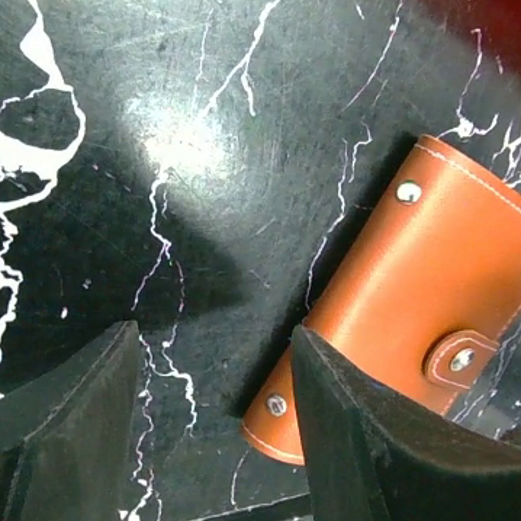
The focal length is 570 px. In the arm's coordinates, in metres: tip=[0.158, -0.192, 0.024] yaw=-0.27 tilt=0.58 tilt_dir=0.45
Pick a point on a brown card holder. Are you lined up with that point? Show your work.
Brown card holder: pixel (452, 251)
Where the gripper would land: (194, 316)
Gap right in the picture ≈ 0.072 m
Gap up in the picture ≈ 0.014 m
Picture right, in the arm's axes = (cos(yaw), sin(yaw)) = (cos(-0.27), sin(-0.27)) = (0.964, -0.267)
Picture up, in the arm's axes = (-sin(yaw), cos(yaw)) = (0.267, 0.964)
Move = gap right × picture right + gap up × picture up = 0.072 × (0.964, -0.267) + 0.014 × (0.267, 0.964) = (0.073, -0.006) m
Goal = tip + move = (0.158, -0.192) + (0.073, -0.006) = (0.231, -0.198) m
Distance to move = √(0.073² + (-0.006)²) = 0.073 m
Lined up (within 0.02 m)? 0.073 ≥ 0.02, so no
